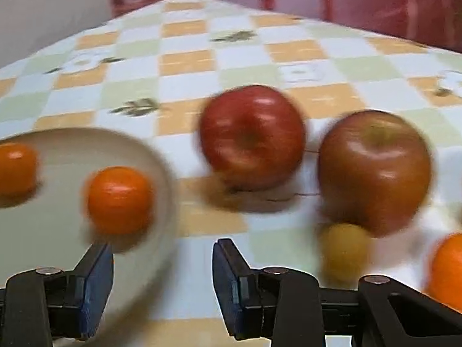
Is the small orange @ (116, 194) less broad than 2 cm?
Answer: No.
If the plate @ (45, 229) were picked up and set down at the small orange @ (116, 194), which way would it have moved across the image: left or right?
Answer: right
